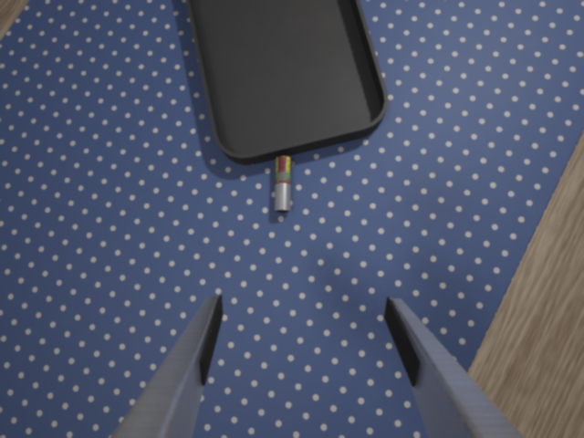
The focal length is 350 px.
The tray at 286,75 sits 0.342 meters from the camera.
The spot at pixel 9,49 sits 0.372 meters from the camera.
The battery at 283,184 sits 0.313 meters from the camera.
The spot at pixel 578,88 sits 0.324 meters from the camera.
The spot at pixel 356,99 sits 0.333 meters from the camera.
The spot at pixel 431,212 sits 0.315 meters from the camera.
